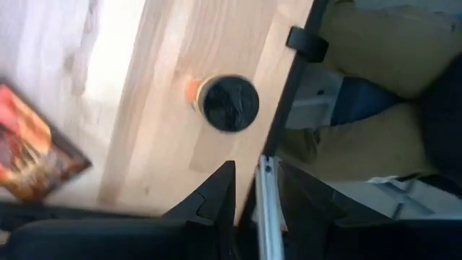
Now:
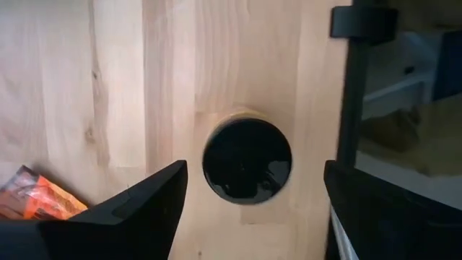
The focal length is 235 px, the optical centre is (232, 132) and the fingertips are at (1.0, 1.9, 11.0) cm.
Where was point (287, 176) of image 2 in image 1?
[253, 118]
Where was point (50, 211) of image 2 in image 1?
[8, 123]
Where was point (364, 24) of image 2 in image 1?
[308, 44]
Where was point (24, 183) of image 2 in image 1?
out of view
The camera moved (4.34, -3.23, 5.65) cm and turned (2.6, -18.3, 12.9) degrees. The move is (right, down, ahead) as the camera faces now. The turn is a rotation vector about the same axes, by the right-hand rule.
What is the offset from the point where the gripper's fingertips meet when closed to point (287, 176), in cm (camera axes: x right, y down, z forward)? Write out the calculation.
Same point in image 1: (253, 118)
Lens distortion: small
Without the rotation = (253, 118) rotated by (-2.6, 18.3, -12.9) degrees = (330, 114)
Parallax in y = 114 - 176 = -62 px
Pixels from centre = 114 - 132 = -18 px
Depth = (focal length * move down - pixels from centre * move ahead) / parallax = (235 * (-3.23) - (-18) * 5.65) / (-62) = (-759.05 - (-101.7)) / (-62) = -657.35 / (-62) = 10.6 cm
Right of the camera = (x - centre x) * depth / focal length = (287 - 232) * 10.6 / 235 = 2.5 cm
Down from the camera = (y - centre y) * depth / focal length = (176 - 132) * 10.6 / 235 = 2.0 cm
Offset = (right, down, depth) - fingertips = (2.5, 2.0, 10.6) - (1.0, 1.9, 11.0) = (1.5, 0.1, -0.4) cm
Is that point where the fingertips would close? yes
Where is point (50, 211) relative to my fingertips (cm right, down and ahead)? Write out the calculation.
Same point in image 1: (8, 123)
Lens distortion: small
Without the rotation = (8, 123) rotated by (-2.6, 18.3, -12.9) degrees = (124, 167)
Parallax in x = 124 - 50 = 74 px
Pixels from centre = 124 - 232 = -108 px
Depth = (focal length * move right - pixels from centre * move ahead) / parallax = (235 * 4.34 - (-108) * 5.65) / 74 = (1019.9 - (-610.2)) / 74 = 1630.1 / 74 = 22.0 cm
Right of the camera ~ -17.4 cm
Down from the camera ~ 7.5 cm
Offset = (right, down, depth) - fingertips = (-17.4, 7.5, 22.0) - (1.0, 1.9, 11.0) = (-18.4, 5.6, 11.0) cm
Is that point where the fingertips would close? no
